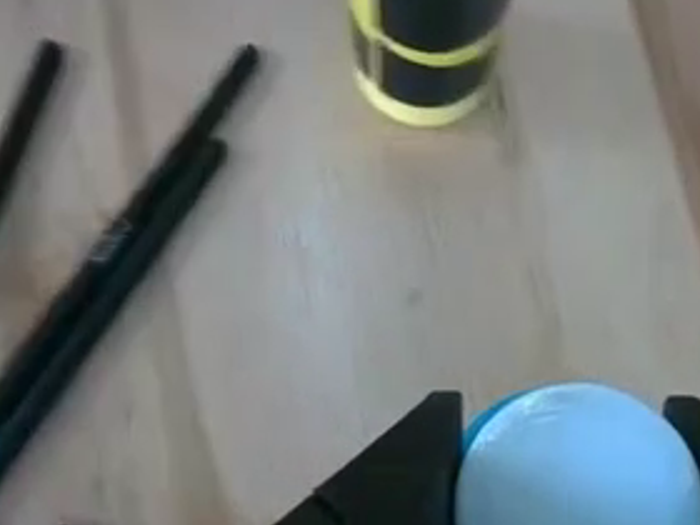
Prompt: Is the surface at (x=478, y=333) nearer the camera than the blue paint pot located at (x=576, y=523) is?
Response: no

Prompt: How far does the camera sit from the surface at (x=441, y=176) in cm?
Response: 19.7 cm

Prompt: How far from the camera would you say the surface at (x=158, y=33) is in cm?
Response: 20.9 cm

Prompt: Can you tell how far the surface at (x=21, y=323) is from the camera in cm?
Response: 19.2 cm

